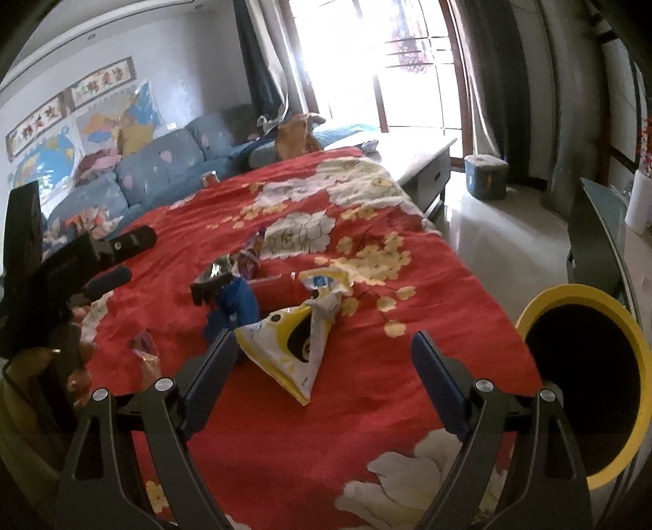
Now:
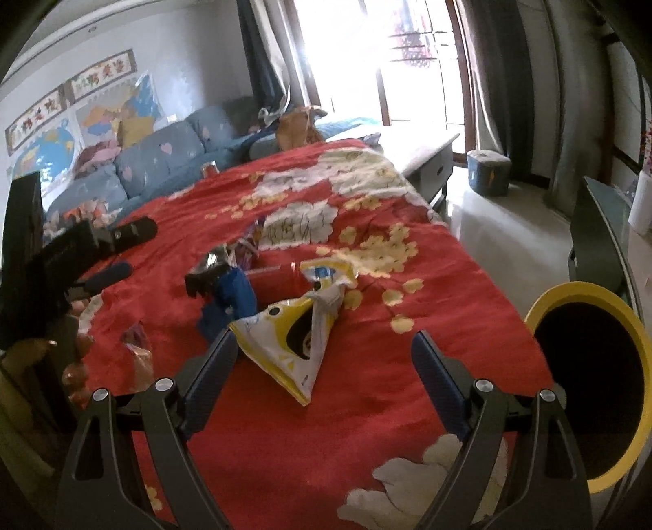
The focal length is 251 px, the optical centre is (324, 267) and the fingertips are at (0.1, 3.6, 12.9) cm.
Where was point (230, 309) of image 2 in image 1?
[233, 316]
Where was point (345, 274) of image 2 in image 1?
[342, 283]
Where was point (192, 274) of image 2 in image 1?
[197, 284]
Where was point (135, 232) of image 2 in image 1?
[135, 242]
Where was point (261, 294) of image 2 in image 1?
[263, 303]
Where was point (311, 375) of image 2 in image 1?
[311, 376]
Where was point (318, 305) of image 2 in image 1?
[316, 312]
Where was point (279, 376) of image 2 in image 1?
[280, 377]
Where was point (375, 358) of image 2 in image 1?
[370, 361]
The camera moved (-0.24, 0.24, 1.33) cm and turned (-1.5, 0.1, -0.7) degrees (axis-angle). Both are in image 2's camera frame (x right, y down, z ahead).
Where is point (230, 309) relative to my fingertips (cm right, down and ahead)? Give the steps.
Match in image 1: (233, 316)
Lens distortion: small
Without the rotation = (233, 316) rotated by (1.5, -0.1, 0.7) degrees = (232, 308)
Shift in x = 232 - 230 = 2 px, too small to triangulate
Depth by eye ≈ 19.1 cm
Right of the camera ≈ -7.6 cm
Down from the camera ≈ 3.4 cm
Offset = (right, down, depth) - fingertips = (-7.6, 3.4, 19.1) - (0.1, 3.6, 12.9) = (-7.7, -0.2, 6.2) cm
If I closed now, would that point be between the fingertips? no
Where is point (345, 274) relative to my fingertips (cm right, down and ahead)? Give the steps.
Match in image 1: (342, 283)
Lens distortion: small
Without the rotation = (342, 283) rotated by (1.5, -0.1, 0.7) degrees = (341, 277)
Shift in x = 341 - 345 = -4 px, too small to triangulate
Depth by eye ≈ 19.4 cm
Right of the camera = (x - centre x) · depth / focal length = (345 - 324) · 19.4 / 251 = 1.6 cm
Down from the camera = (y - centre y) · depth / focal length = (274 - 267) · 19.4 / 251 = 0.5 cm
Offset = (right, down, depth) - fingertips = (1.6, 0.5, 19.4) - (0.1, 3.6, 12.9) = (1.5, -3.1, 6.5) cm
If I closed now, would that point be between the fingertips? no
